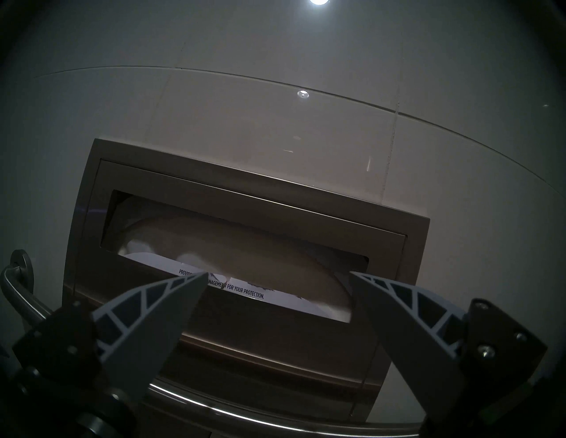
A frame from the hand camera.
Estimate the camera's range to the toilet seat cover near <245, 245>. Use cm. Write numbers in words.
Twenty-eight centimetres.

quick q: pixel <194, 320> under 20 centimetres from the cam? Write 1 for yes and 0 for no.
0

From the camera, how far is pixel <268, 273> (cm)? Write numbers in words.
Twenty-seven centimetres.

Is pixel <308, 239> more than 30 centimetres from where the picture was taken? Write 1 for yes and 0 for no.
0

